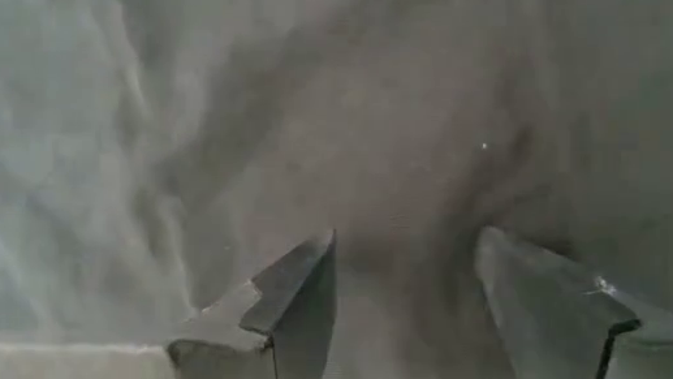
1. The spot at pixel (497, 276) is how far from the spot at pixel (622, 196)?
1) 23 millimetres
2) 35 millimetres
2)
2. If I drew a straight line from the spot at pixel (372, 9) to the spot at pixel (473, 188), how long would it be?
1) 95 millimetres
2) 53 millimetres
2)
3. If I'm looking through this camera, how far away is the spot at pixel (266, 231)?
1) 217 millimetres
2) 75 millimetres
3) 127 millimetres
4) 44 millimetres
3)
4. How far does the spot at pixel (473, 188) lie from the point of view of this shot?
1) 52 millimetres
2) 104 millimetres
2)
5. So how far away from us is the spot at pixel (622, 196) in this picture?
1) 46 millimetres
2) 91 millimetres
2)
6. How far does the camera sit from the spot at pixel (579, 103)?
1) 93 millimetres
2) 46 millimetres
1)
7. Work out how far the spot at pixel (522, 201) is from the camera's viewpoint.
1) 100 millimetres
2) 51 millimetres
1)
